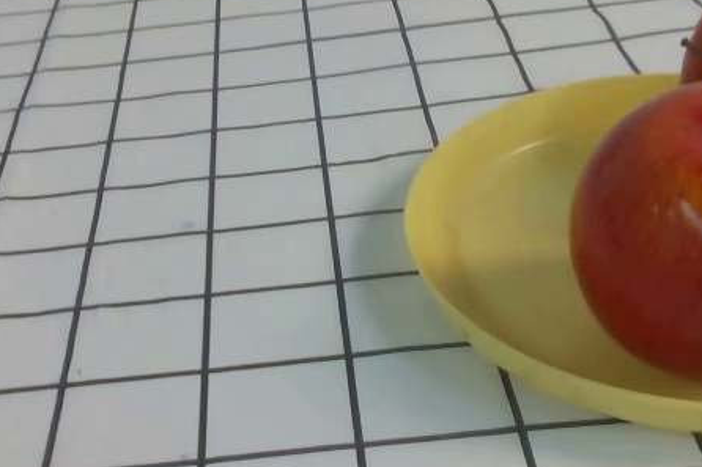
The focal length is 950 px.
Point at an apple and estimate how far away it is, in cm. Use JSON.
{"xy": [687, 195], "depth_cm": 24.1}
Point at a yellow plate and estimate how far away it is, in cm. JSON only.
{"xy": [488, 206], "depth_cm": 35.9}
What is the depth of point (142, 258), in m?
0.36
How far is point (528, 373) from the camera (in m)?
0.28
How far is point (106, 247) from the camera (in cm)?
37.4
